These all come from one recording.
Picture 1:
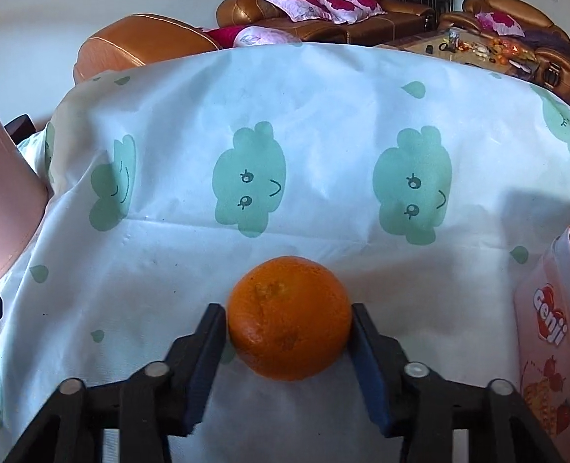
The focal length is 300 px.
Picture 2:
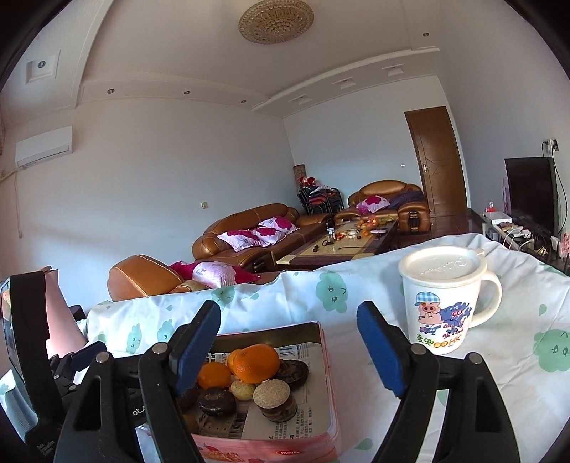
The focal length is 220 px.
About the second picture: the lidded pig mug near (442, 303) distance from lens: 15.3 centimeters.
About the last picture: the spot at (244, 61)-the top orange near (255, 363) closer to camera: The top orange near (255, 363).
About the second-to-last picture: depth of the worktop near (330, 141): 16.1 centimeters.
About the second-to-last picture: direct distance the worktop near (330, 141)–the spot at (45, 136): 25.7 centimeters.
